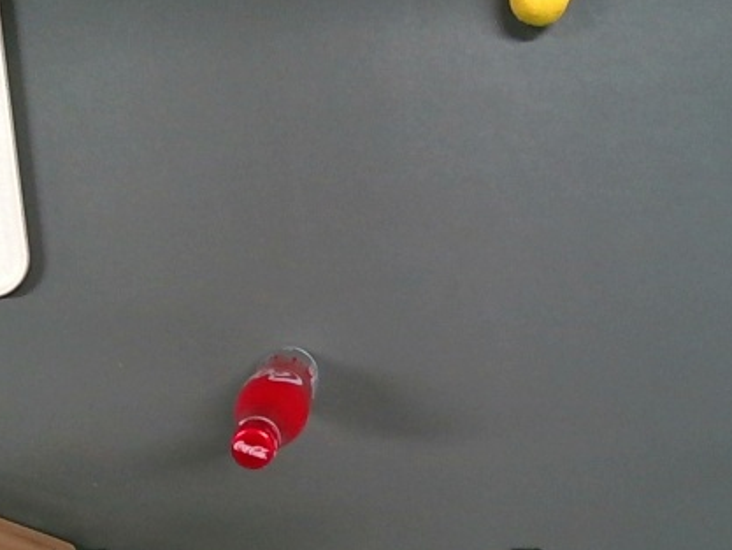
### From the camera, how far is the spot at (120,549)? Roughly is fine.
I'd say 23in.

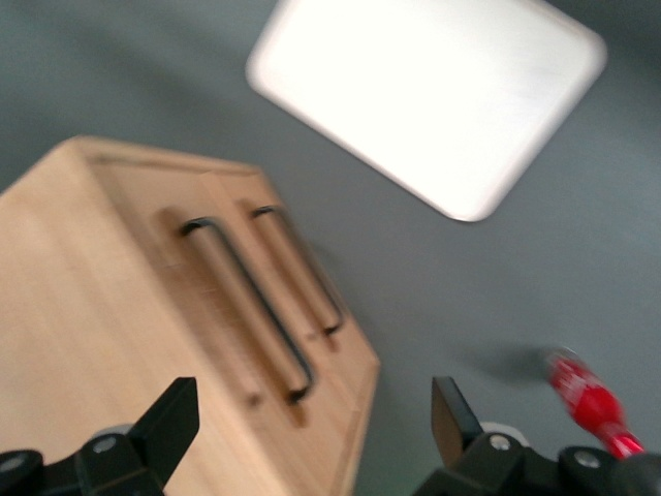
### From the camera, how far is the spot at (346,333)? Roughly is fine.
I'd say 21in.

